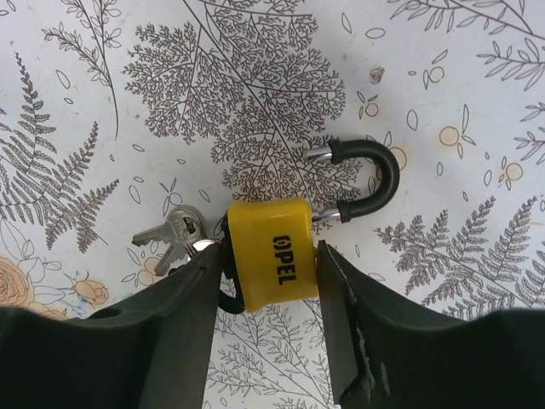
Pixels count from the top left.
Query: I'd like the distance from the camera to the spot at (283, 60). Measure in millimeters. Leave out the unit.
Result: 139
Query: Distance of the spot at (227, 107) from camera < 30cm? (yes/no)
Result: yes
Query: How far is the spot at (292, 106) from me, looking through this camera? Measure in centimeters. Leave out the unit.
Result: 14.5
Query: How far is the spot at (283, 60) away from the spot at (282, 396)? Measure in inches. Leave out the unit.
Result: 7.4
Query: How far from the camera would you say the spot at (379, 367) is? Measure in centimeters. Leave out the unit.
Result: 6.2
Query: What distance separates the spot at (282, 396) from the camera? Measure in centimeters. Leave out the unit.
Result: 20.3
